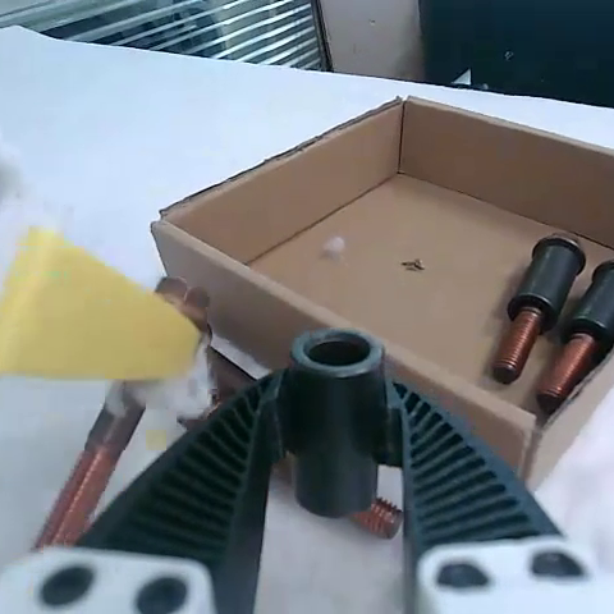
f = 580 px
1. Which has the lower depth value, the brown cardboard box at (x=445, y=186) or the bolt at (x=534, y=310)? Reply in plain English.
It's the bolt.
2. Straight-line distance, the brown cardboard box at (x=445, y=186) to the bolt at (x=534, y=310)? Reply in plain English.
12.1 cm
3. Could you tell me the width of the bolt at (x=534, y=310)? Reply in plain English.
Best guess: 1.9 cm.
